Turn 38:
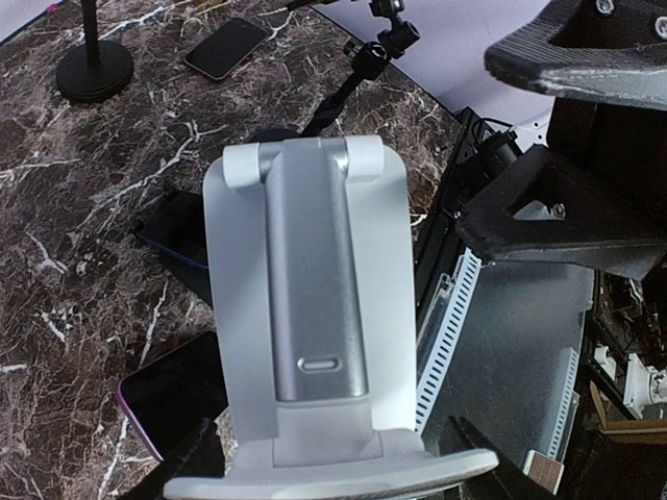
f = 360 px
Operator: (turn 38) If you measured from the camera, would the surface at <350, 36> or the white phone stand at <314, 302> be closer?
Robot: The white phone stand at <314, 302>
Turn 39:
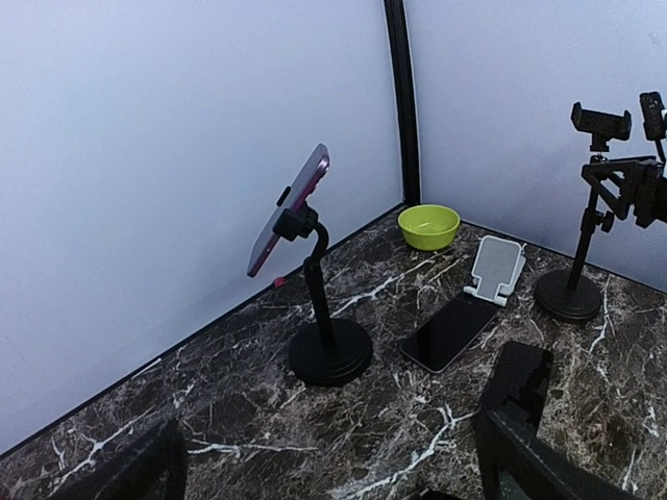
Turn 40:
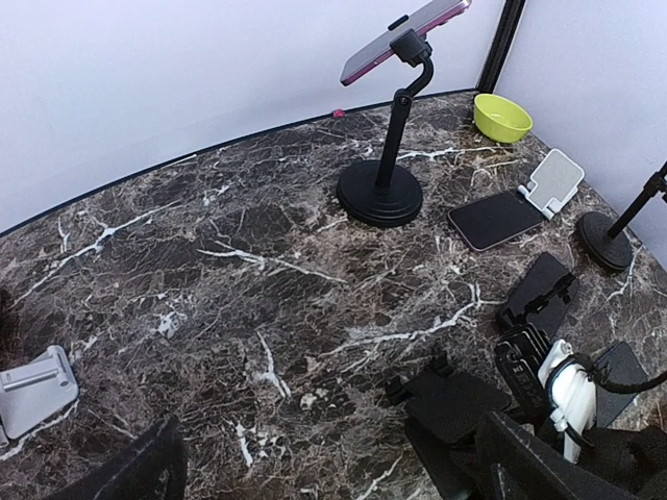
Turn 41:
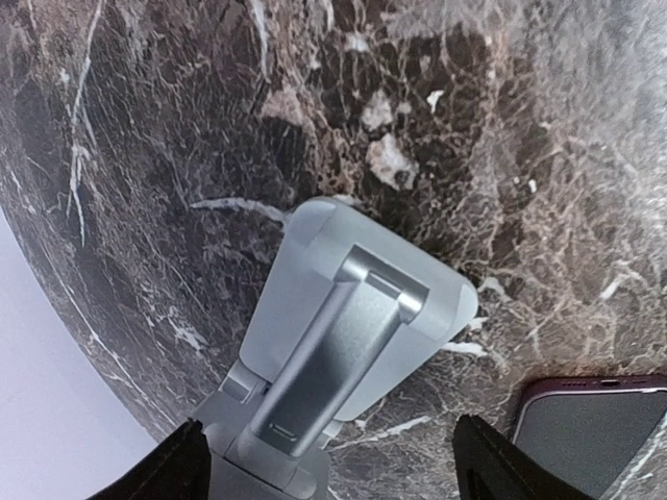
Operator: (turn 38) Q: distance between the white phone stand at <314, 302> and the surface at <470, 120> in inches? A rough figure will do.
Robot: 29 inches
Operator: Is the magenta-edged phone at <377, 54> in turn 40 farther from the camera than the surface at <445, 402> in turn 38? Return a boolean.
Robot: False
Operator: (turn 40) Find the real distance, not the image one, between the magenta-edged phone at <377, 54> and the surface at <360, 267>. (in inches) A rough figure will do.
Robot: 9 inches
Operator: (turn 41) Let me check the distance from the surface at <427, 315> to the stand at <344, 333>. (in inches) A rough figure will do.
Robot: 1 inch
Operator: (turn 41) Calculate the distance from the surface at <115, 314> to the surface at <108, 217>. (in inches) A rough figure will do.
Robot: 4 inches
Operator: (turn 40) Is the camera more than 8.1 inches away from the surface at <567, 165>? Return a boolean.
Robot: True
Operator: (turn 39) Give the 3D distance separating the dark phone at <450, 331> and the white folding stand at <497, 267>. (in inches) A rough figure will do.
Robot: 5 inches
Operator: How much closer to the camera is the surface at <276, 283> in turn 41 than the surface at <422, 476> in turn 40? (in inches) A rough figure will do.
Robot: 5 inches
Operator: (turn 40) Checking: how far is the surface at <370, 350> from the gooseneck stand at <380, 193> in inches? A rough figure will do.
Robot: 8 inches
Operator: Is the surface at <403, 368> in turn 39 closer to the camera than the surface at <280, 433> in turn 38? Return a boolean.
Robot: False
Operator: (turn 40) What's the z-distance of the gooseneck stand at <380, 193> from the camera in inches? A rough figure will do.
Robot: 17 inches
